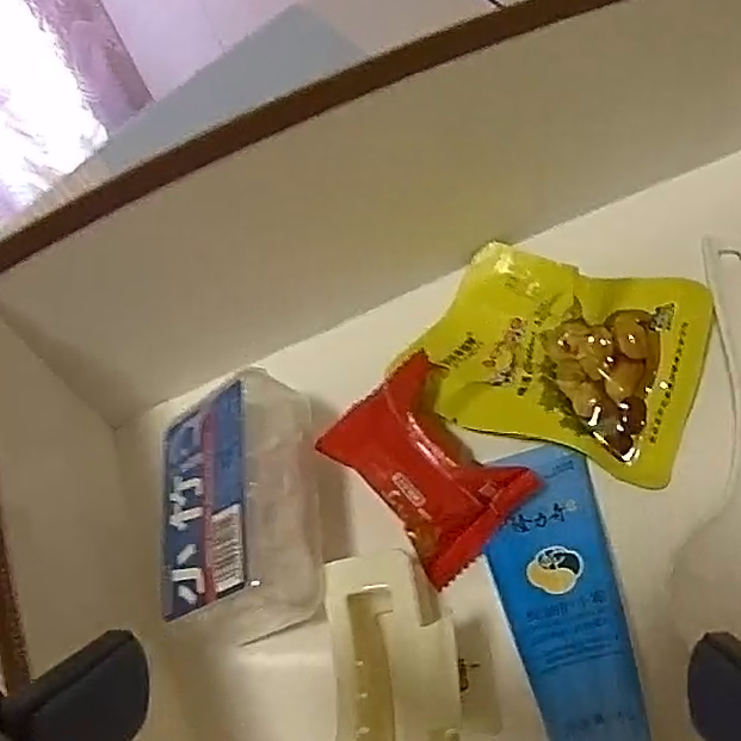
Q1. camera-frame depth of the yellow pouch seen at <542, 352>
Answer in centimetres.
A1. 32.4 centimetres

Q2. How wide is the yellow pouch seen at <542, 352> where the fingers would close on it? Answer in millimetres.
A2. 63 millimetres

